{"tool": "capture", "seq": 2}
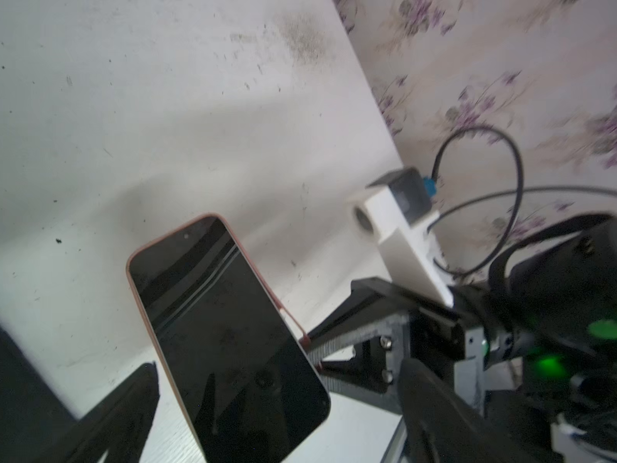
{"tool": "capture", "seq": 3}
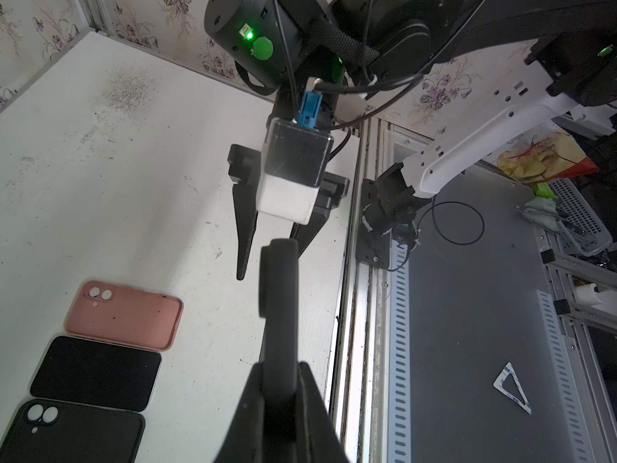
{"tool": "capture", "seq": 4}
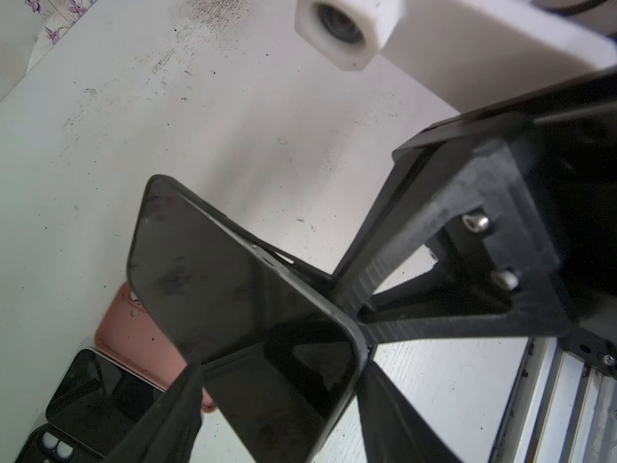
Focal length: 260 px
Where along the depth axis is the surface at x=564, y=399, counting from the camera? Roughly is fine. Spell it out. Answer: Two hundred ninety-seven millimetres.
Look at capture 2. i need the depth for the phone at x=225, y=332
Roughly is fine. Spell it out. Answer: One hundred fifty-four millimetres.
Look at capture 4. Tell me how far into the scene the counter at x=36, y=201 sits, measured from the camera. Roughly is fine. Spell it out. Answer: Two hundred eighty-five millimetres.
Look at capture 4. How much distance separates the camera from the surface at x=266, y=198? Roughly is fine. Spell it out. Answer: Three hundred thirteen millimetres.
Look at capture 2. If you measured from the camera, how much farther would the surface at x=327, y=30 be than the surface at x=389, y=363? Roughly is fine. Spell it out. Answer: Three hundred three millimetres.
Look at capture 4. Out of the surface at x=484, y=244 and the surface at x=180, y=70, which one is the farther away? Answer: The surface at x=180, y=70.
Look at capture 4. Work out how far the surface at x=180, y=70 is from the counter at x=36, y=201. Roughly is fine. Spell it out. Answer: Two hundred forty-one millimetres.
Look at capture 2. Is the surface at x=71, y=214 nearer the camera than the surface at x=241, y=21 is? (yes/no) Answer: Yes.
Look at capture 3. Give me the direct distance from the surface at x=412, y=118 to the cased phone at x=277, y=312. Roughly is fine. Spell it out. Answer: Seven hundred eighty-six millimetres.
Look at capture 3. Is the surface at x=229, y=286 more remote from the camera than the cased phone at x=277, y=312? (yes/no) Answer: Yes.
